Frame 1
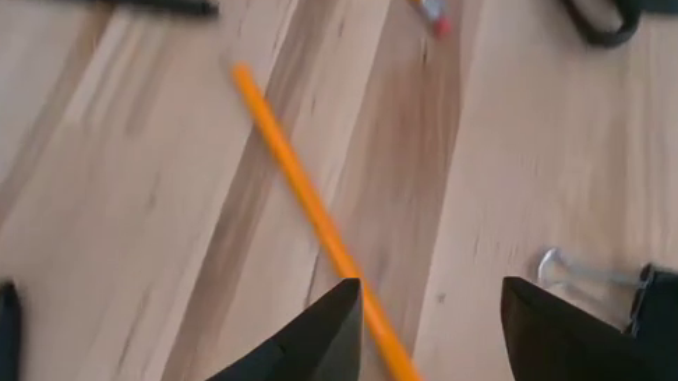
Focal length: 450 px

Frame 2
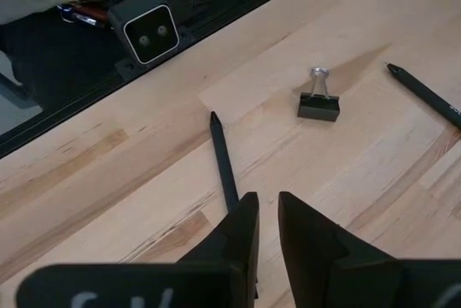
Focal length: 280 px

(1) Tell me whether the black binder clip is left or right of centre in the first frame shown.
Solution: Right
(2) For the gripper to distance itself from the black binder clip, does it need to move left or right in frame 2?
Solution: Left
